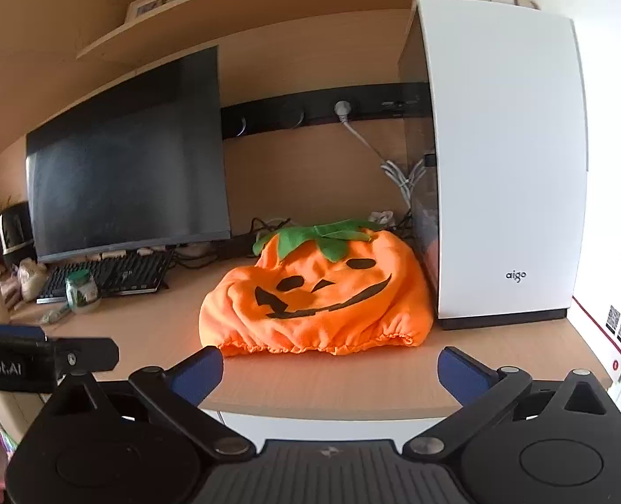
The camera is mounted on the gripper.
closest to lens, the spot at pixel column 320, row 112 or the spot at pixel column 422, row 407	the spot at pixel column 422, row 407
camera range to the spot at pixel column 444, row 324	40.1 centimeters
greater camera distance (the spot at pixel column 545, row 171, the spot at pixel column 54, row 311)	the spot at pixel column 54, row 311
the spot at pixel column 363, row 420 camera depth	29.0 centimeters
